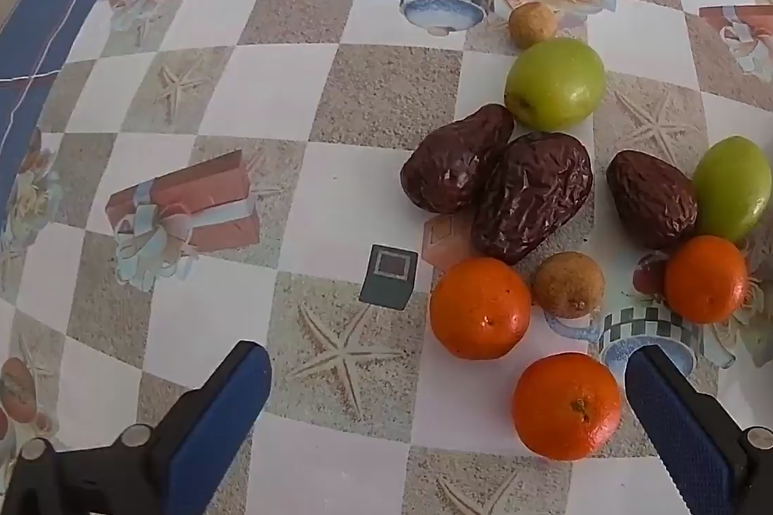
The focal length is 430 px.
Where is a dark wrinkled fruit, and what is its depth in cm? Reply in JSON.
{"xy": [539, 183], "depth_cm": 14.7}
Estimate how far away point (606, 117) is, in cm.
19.0
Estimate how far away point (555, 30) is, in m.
0.190
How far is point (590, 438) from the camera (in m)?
0.120
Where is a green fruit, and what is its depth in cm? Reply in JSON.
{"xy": [555, 83], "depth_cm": 15.7}
